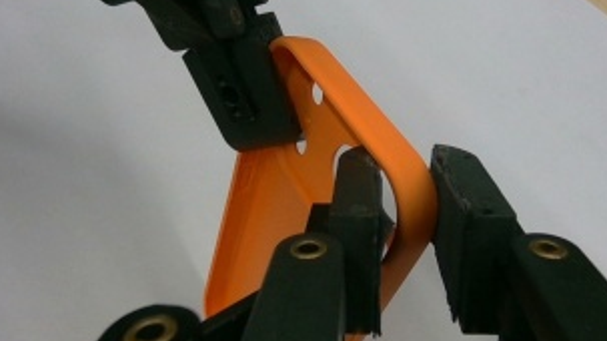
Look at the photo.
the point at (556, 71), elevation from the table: 0.000 m
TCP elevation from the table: 0.136 m
